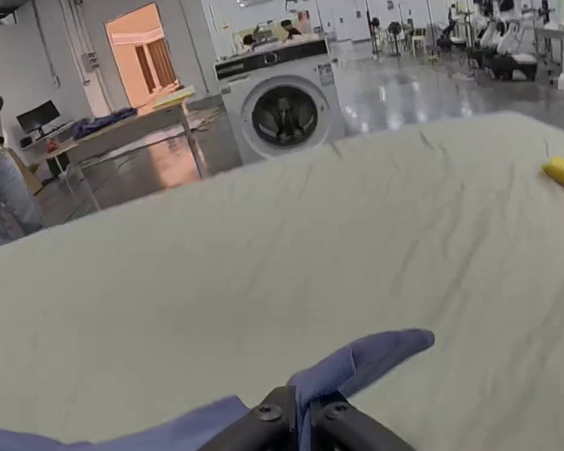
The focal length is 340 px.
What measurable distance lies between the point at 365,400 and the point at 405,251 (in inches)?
8.77

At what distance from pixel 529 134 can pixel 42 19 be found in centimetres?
733.9

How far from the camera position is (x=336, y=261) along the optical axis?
45.9 centimetres

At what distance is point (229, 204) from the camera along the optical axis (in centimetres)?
71.7

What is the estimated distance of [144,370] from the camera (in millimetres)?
376

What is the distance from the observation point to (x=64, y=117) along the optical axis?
5520 millimetres

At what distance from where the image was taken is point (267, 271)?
0.48 metres

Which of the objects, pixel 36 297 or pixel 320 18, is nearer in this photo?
pixel 36 297

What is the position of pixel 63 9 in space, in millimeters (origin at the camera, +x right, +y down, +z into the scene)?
(-4050, -3937, 4665)

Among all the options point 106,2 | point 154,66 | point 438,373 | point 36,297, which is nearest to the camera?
point 438,373

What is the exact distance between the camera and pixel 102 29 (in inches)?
215.26

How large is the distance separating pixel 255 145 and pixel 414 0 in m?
7.21

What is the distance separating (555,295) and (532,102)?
3.50 metres

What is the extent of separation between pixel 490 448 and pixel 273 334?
0.833 feet

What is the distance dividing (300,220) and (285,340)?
0.843 feet

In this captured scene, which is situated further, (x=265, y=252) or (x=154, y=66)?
(x=154, y=66)

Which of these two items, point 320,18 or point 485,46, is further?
point 320,18

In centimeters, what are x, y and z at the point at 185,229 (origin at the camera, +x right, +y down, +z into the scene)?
(-19.2, 0.7, 66.7)

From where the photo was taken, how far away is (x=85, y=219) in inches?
36.45

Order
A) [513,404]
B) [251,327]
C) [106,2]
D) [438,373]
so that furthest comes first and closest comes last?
[106,2] > [251,327] > [438,373] > [513,404]

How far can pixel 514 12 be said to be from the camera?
10.212ft

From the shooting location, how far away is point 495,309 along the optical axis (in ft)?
1.03

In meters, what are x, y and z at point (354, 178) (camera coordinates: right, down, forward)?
(0.143, -0.094, 0.665)
